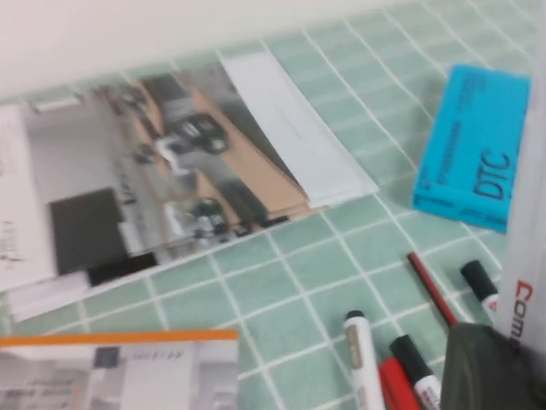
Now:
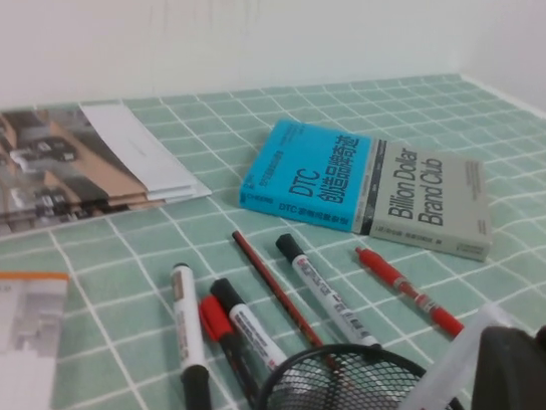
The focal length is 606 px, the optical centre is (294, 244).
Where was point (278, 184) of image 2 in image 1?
[459, 180]
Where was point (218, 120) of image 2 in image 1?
[376, 61]
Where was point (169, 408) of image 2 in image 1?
out of view
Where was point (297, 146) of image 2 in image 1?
[480, 112]
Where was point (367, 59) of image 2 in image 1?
out of view
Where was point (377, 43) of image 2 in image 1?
out of view
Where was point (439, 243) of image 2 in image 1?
out of view
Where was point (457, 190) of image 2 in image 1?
out of view
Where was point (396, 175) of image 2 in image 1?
out of view
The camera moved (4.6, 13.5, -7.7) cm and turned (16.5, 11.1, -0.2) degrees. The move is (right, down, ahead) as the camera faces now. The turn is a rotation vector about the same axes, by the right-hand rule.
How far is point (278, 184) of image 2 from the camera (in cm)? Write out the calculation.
Same point in image 1: (459, 180)
Lens distortion: small
With the camera's turn undone = (459, 180) rotated by (-16.5, -11.1, 0.2) degrees = (338, 356)
Disparity in y = 356 - 184 = 172 px
Pixels from centre = 356 - 244 = 112 px
Depth = (focal length * move down - pixels from centre * move ahead) / disparity = (606 * 13.5 - 112 * (-7.7)) / 172 = (8181 - (-862.4)) / 172 = 9043.4 / 172 = 52.6 cm
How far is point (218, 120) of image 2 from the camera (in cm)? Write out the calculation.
Same point in image 1: (376, 61)
Lens distortion: small
With the camera's turn undone = (376, 61) rotated by (-16.5, -11.1, 0.2) degrees = (257, 242)
Disparity in y = 242 - 120 = 122 px
Pixels from centre = 242 - 244 = -2 px
Depth = (focal length * move down - pixels from centre * move ahead) / disparity = (606 * 13.5 - (-2) * (-7.7)) / 122 = (8181 - 15.4) / 122 = 8165.6 / 122 = 66.9 cm
